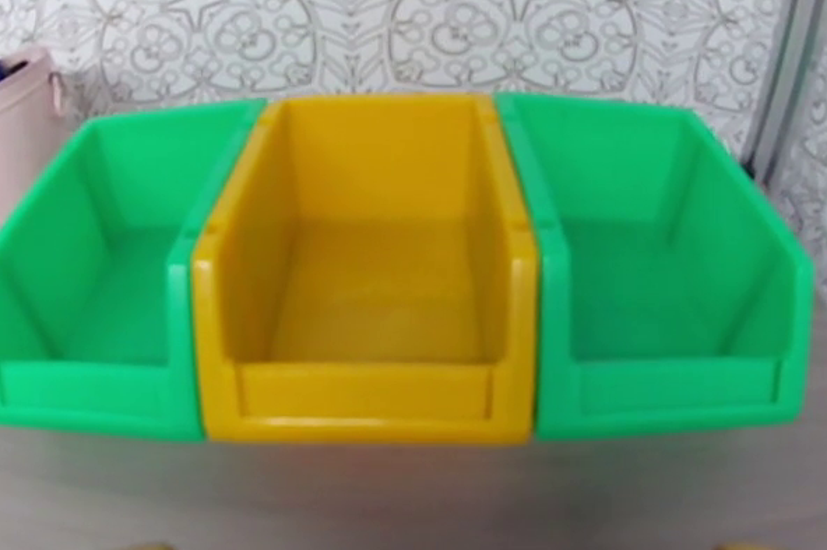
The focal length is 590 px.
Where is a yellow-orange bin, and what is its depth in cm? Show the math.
Position in the image: (368, 397)
Endpoints: (193, 269), (535, 269)
Apparent size = 535 - 193 = 342 px
Actual size: about 11.8 cm
Depth = focal length * actual size / apparent size = 590 * 11.8 / 342 = 20.4 cm
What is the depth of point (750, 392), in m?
0.210
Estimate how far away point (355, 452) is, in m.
0.229
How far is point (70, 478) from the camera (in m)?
0.205
